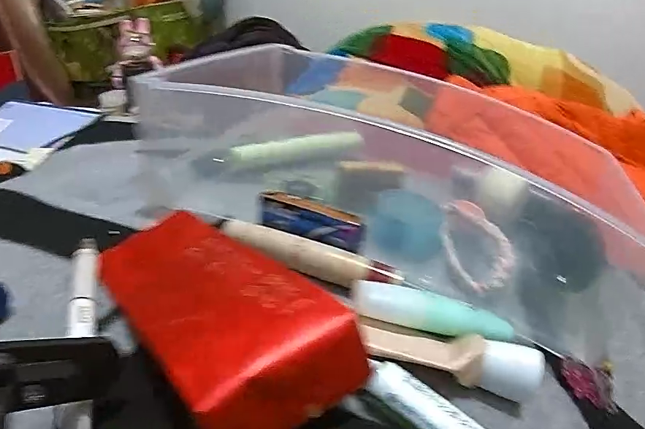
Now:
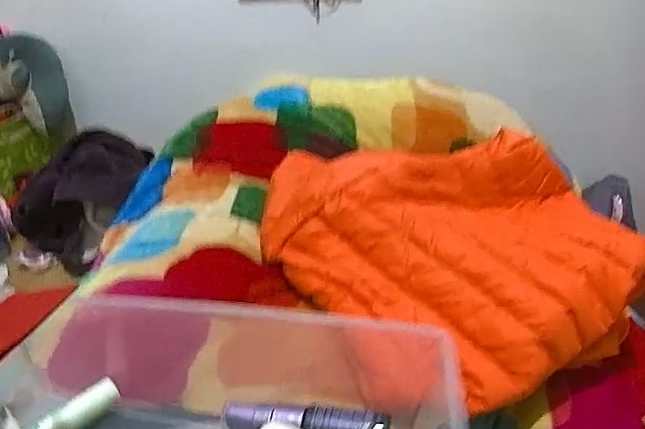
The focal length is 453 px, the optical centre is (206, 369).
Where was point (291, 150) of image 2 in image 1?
[453, 74]
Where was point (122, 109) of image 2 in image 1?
[275, 17]
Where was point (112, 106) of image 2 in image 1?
[266, 12]
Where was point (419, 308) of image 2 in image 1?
hidden
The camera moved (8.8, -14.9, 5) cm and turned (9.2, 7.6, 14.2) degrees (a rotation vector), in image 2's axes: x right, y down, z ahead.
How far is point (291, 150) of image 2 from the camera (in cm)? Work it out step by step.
Match in image 1: (453, 74)
Lens distortion: too large to triangulate
Estimated depth: about 66.5 cm
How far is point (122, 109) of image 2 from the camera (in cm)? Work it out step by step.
Match in image 1: (275, 17)
Lens distortion: too large to triangulate
Estimated depth: about 155.2 cm
